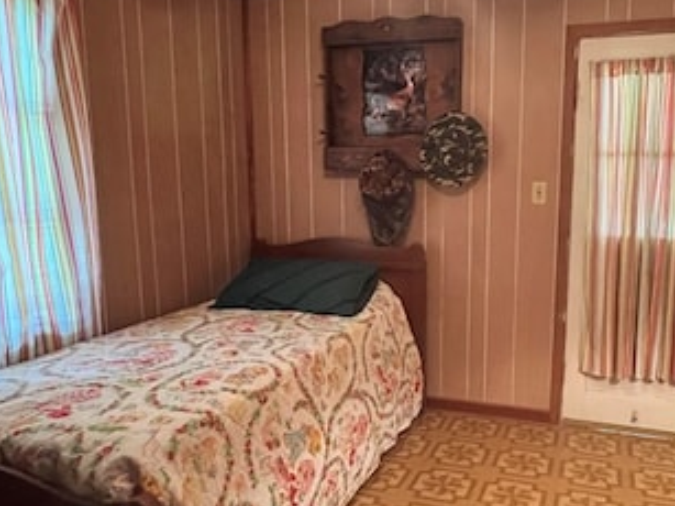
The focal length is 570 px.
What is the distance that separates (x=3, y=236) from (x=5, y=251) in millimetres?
53

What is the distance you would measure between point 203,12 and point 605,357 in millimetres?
2683

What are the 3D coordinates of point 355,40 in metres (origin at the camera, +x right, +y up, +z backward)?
(0.13, 1.12, -3.05)

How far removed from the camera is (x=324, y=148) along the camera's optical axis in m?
3.22

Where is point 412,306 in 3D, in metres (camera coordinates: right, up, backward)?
(0.43, -0.29, -3.01)

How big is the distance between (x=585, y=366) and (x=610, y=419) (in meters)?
0.31

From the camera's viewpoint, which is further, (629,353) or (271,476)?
(629,353)

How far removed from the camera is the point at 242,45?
3.34 m

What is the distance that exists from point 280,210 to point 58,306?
1.39 meters

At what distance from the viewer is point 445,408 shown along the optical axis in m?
3.10

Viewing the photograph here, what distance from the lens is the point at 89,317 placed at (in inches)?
96.0

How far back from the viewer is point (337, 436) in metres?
2.15

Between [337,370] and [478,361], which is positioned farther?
[478,361]

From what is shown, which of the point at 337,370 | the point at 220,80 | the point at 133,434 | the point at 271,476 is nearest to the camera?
the point at 133,434

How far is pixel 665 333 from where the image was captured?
253 cm

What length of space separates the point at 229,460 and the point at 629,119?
2.25 metres

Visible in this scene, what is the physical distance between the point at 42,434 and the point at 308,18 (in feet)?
8.11

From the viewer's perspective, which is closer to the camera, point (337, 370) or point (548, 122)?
point (337, 370)

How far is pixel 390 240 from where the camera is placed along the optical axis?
10.1 feet

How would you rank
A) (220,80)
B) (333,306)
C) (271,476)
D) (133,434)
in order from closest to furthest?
(133,434)
(271,476)
(333,306)
(220,80)

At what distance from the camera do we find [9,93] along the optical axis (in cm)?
214

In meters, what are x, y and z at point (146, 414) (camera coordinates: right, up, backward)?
(-0.47, -0.42, -1.55)

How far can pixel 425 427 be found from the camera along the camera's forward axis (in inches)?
115
